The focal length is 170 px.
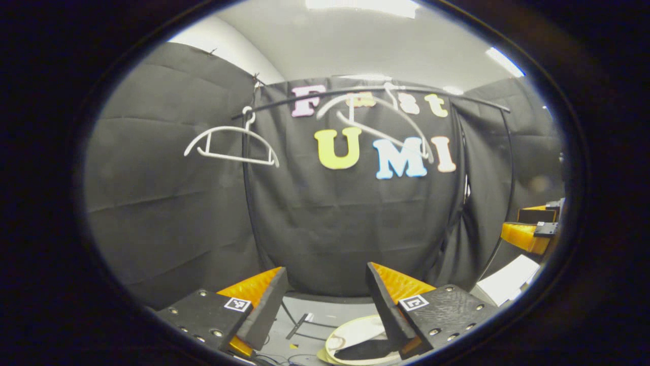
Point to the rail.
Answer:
(432,90)

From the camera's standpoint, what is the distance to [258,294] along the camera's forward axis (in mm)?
82

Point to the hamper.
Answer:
(350, 336)
